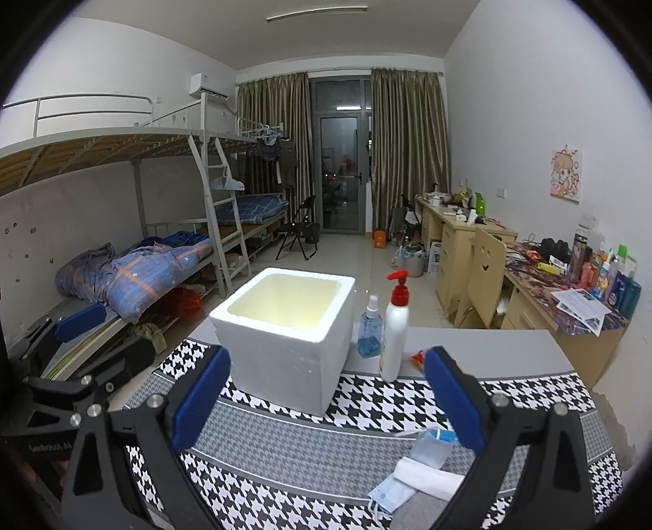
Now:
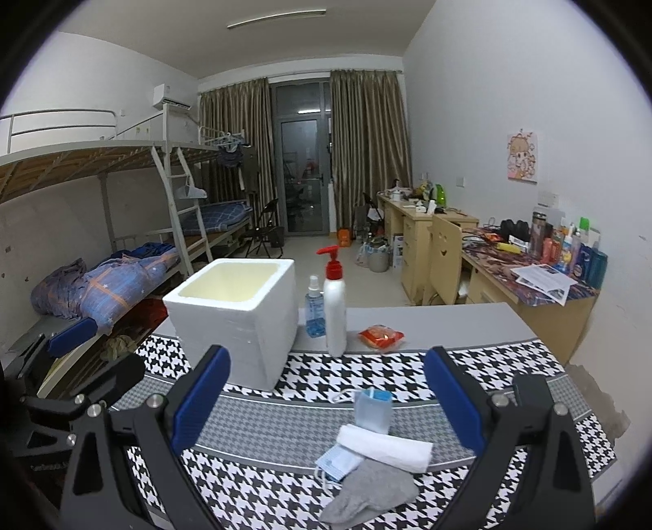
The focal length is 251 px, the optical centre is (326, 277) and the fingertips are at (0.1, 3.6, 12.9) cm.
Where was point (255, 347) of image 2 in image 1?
[316, 377]
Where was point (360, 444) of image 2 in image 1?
[414, 479]
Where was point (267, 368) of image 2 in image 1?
[324, 396]
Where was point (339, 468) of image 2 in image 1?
[392, 501]
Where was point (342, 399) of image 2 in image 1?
[395, 428]
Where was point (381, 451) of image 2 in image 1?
[434, 485]
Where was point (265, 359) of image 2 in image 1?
[323, 388]
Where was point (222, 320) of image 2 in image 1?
[283, 349]
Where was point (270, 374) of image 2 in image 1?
[325, 401]
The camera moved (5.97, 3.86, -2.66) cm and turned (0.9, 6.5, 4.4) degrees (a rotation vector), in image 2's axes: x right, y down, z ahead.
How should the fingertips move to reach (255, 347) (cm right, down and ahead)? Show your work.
Same point in image 1: (316, 377)
Lens distortion: too large to triangulate
Depth by eye ≈ 32.3 cm
Right of the camera ≈ -9.7 cm
Down from the camera ≈ 9.5 cm
From the fingertips = (right, down, depth) − fingertips = (-9.7, 9.5, 32.3) − (0.1, 3.6, 12.9) = (-9.8, 5.9, 19.4) cm
Would the fingertips close on that exact spot? no
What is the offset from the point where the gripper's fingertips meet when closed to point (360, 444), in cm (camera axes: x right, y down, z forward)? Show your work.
Same point in image 1: (414, 479)
Lens distortion: too large to triangulate
Depth by eye ≈ 24.1 cm
Right of the camera ≈ 3.9 cm
Down from the camera ≈ 19.4 cm
From the fingertips = (right, down, depth) − fingertips = (3.9, 19.4, 24.1) − (0.1, 3.6, 12.9) = (3.8, 15.8, 11.2) cm
Would the fingertips close on that exact spot? no
